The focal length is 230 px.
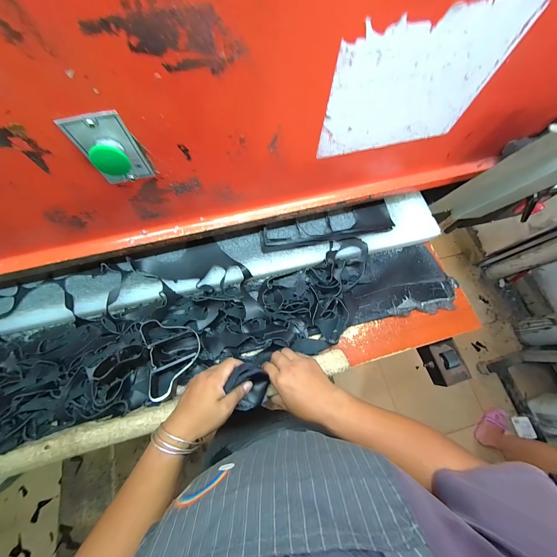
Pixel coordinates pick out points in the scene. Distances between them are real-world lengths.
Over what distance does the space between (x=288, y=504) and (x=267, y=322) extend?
0.290m

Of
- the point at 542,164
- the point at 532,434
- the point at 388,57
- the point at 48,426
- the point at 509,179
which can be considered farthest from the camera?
the point at 532,434

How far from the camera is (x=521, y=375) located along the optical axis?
56.04 inches

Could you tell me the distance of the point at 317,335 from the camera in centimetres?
46.2

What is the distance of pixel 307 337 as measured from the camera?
45.0 cm

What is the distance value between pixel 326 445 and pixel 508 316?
197.5 centimetres

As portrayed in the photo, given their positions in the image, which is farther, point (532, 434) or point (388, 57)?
point (532, 434)

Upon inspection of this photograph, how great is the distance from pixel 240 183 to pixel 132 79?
187mm

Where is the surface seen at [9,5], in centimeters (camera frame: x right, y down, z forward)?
(-19.1, -19.4, 16.6)

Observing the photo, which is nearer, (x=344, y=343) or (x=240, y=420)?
(x=344, y=343)

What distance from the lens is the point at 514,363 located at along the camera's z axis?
4.724 feet

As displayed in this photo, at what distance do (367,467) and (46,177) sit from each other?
1.603 feet

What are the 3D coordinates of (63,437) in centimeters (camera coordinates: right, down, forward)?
(-33.0, 24.4, 35.9)

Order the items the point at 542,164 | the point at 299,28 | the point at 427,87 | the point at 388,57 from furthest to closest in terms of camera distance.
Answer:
the point at 542,164 > the point at 427,87 > the point at 388,57 > the point at 299,28

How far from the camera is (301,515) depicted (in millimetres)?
182

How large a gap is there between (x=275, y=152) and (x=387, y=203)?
33.1cm

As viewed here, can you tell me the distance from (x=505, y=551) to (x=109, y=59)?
1.662 ft

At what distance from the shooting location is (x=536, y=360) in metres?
1.355

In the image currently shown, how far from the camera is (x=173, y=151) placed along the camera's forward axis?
12.03 inches

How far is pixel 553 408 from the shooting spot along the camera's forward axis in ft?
3.917

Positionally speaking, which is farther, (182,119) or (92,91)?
(182,119)

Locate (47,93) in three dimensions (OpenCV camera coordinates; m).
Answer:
(-0.214, -0.172, 0.217)

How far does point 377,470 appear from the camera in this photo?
22.1 cm
